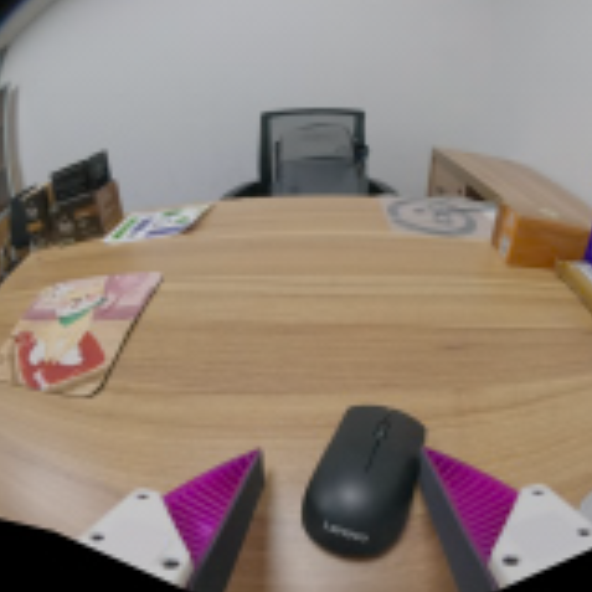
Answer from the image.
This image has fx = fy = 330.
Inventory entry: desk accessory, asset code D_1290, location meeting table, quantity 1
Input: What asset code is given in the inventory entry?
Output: The asset code is D_1290.
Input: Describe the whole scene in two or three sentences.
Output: A wood-grain table fills most of the view, with a dark computer mouse near the front and a mat with a cartoon picture on the left. Boxes and printed sheets sit towards the edges of the table. Behind it are an office chair with a mesh back, a wooden cabinet and plain pale walls.
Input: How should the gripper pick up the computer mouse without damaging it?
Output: Close the jaws gently on its two long sides and lift it straight up, without pressing down on the buttons.
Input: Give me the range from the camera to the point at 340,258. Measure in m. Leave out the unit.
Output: 0.408
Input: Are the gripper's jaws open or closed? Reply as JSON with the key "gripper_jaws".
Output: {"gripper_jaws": "open"}
